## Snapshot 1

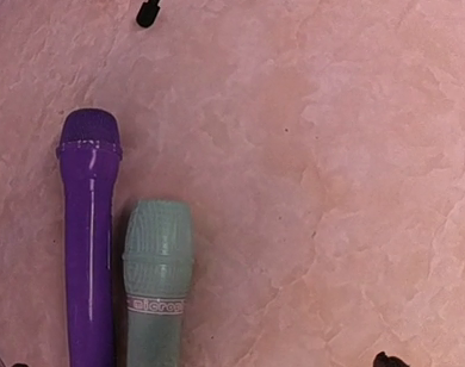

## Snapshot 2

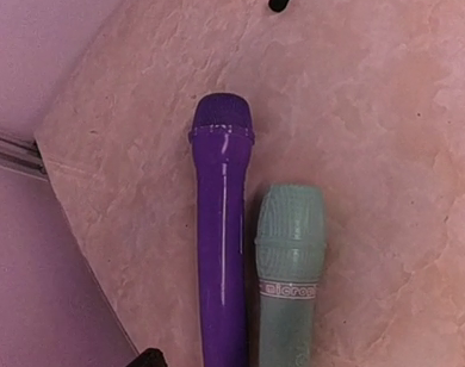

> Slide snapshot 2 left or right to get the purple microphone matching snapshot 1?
left
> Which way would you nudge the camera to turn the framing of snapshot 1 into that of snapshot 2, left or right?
left
